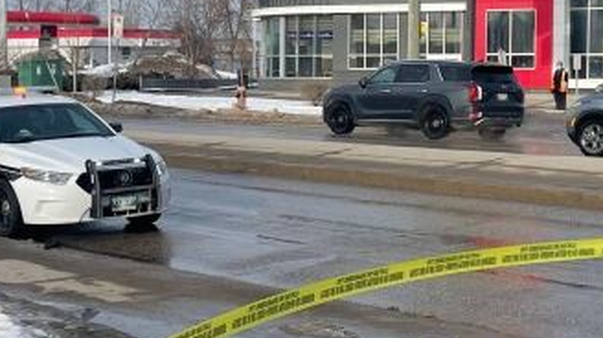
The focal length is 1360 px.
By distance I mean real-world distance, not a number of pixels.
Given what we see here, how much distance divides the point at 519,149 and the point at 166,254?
43.9 feet

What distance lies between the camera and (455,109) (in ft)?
95.8

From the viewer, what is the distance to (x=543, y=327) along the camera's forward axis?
954 centimetres

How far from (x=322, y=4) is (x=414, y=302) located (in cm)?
5328

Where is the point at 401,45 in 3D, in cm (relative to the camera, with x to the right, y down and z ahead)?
(444, -552, 6056)

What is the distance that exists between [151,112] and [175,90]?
825 inches

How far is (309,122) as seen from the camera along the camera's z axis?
124ft

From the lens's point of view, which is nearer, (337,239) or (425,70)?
(337,239)

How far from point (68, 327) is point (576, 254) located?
3.94m

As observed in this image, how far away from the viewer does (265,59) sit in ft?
224

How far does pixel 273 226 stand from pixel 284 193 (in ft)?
11.7

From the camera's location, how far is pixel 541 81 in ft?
188

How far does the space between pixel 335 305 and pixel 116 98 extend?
41.6 meters

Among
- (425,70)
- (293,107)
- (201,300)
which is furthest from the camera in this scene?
(293,107)

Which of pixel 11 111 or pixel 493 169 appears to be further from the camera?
pixel 493 169

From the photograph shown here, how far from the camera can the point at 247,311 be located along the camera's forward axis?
20.8ft

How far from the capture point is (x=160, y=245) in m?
14.1

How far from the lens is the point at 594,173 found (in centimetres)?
1923

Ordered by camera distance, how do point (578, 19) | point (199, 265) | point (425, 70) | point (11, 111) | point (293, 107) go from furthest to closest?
1. point (578, 19)
2. point (293, 107)
3. point (425, 70)
4. point (11, 111)
5. point (199, 265)

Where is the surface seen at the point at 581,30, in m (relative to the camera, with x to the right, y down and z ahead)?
(11.68, -5.81, 56.14)

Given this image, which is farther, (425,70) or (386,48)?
(386,48)

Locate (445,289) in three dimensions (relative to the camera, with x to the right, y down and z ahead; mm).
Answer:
(1182, 990, 11173)

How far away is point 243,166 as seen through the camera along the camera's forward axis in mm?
22426
